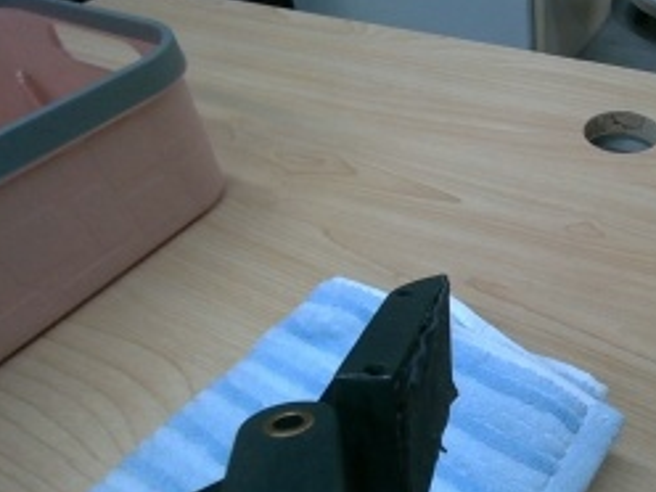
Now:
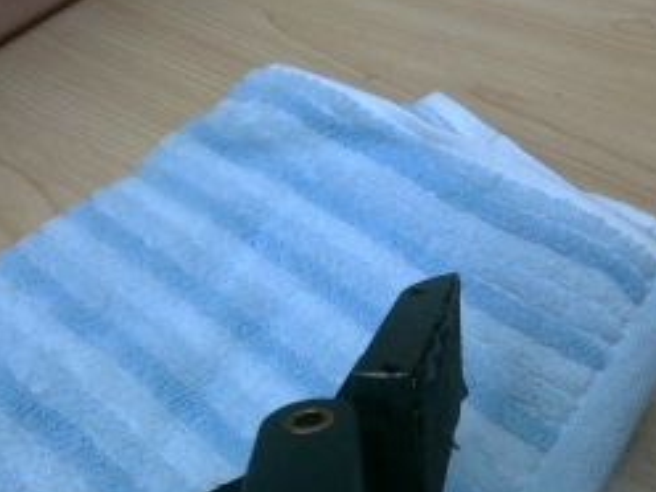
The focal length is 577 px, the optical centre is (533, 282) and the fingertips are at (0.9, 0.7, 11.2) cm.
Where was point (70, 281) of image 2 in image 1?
[218, 433]
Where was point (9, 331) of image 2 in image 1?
[186, 467]
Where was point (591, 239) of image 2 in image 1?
[545, 394]
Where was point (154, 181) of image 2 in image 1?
[264, 361]
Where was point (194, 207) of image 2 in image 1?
[293, 379]
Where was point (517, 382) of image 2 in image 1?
[502, 485]
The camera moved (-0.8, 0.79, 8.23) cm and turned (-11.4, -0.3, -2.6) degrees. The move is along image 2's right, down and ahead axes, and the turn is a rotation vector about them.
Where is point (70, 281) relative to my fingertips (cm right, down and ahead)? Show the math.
Same point in image 1: (218, 433)
Lens distortion: small
With the camera's turn undone = (218, 433) rotated by (11.4, 0.3, 2.6) degrees = (227, 301)
Disparity in x = 227 - 70 = 157 px
Pixels from centre = 227 - 533 = -306 px
Depth = (focal length * move right - pixels from centre * move ahead) / disparity = (577 * (-0.8) - (-306) * 8.23) / 157 = (-461.6 - (-2518.38)) / 157 = 2056.78 / 157 = 13.1 cm
Right of the camera = (x - centre x) * depth / focal length = (70 - 533) * 13.1 / 577 = -10.5 cm
Down from the camera = (y - centre y) * depth / focal length = (281 - 282) * 13.1 / 577 = 0.0 cm
Offset = (right, down, depth) - fingertips = (-10.5, 0.0, 13.1) - (0.9, 0.7, 11.2) = (-11.4, -0.7, 1.9) cm
Would closing now pinch that exact spot? no
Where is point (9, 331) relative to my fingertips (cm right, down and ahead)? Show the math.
Same point in image 1: (186, 467)
Lens distortion: small
With the camera's turn undone = (186, 467) rotated by (11.4, 0.3, 2.6) degrees = (198, 331)
Disparity in x = 198 - 9 = 189 px
Pixels from centre = 198 - 533 = -335 px
Depth = (focal length * move right - pixels from centre * move ahead) / disparity = (577 * (-0.8) - (-335) * 8.23) / 189 = (-461.6 - (-2757.05)) / 189 = 2295.45 / 189 = 12.1 cm
Right of the camera = (x - centre x) * depth / focal length = (9 - 533) * 12.1 / 577 = -11.0 cm
Down from the camera = (y - centre y) * depth / focal length = (331 - 282) * 12.1 / 577 = 1.0 cm
Offset = (right, down, depth) - fingertips = (-11.0, 1.0, 12.1) - (0.9, 0.7, 11.2) = (-11.9, 0.3, 0.9) cm
Would closing now pinch that exact spot? no
